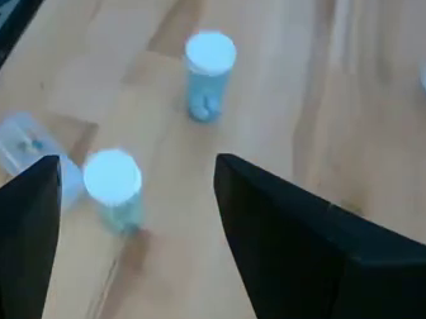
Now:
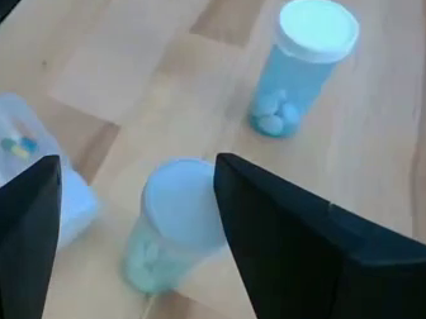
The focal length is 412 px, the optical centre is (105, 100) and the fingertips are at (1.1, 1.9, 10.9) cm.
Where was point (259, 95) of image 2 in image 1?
[191, 94]
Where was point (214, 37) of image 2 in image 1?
[163, 52]
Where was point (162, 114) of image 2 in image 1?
[128, 113]
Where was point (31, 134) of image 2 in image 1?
[37, 138]
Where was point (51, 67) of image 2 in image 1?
[47, 88]
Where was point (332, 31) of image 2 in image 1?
[220, 54]
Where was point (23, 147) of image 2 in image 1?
[33, 147]
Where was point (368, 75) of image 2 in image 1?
[271, 70]
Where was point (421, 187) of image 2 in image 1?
[301, 146]
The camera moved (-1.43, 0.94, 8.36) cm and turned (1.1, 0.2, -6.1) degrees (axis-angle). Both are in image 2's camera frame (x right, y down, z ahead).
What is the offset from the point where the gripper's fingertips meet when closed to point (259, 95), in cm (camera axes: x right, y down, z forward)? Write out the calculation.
In image 1: (191, 94)
Lens distortion: small
Corrected for the turn = (191, 94) rotated by (-1.1, -0.2, 6.1) degrees = (189, 111)
Disparity in x = 189 - 259 = -70 px
Pixels from centre = 189 - 105 = 84 px
Depth = (focal length * move right - pixels from centre * move ahead) / disparity = (412 * (-1.43) - 84 * 8.36) / (-70) = (-589.16 - 702.24) / (-70) = -1291.4 / (-70) = 18.4 cm
Right of the camera = (x - centre x) * depth / focal length = (259 - 105) * 18.4 / 412 = 6.9 cm
Down from the camera = (y - centre y) * depth / focal length = (95 - 100) * 18.4 / 412 = -0.2 cm
Offset = (right, down, depth) - fingertips = (6.9, -0.2, 18.4) - (1.1, 1.9, 10.9) = (5.8, -2.1, 7.5) cm
Between the fingers? no
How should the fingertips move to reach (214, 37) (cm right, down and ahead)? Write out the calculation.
In image 1: (163, 52)
Lens distortion: small
Corrected for the turn = (163, 52) rotated by (-1.1, -0.2, 6.1) degrees = (166, 66)
Disparity in x = 166 - 214 = -48 px
Pixels from centre = 166 - 105 = 61 px
Depth = (focal length * move right - pixels from centre * move ahead) / disparity = (412 * (-1.43) - 61 * 8.36) / (-48) = (-589.16 - 509.96) / (-48) = -1099.12 / (-48) = 22.9 cm
Right of the camera = (x - centre x) * depth / focal length = (214 - 105) * 22.9 / 412 = 6.1 cm
Down from the camera = (y - centre y) * depth / focal length = (37 - 100) * 22.9 / 412 = -3.5 cm
Offset = (right, down, depth) - fingertips = (6.1, -3.5, 22.9) - (1.1, 1.9, 10.9) = (5.0, -5.4, 12.0) cm
Between the fingers? no
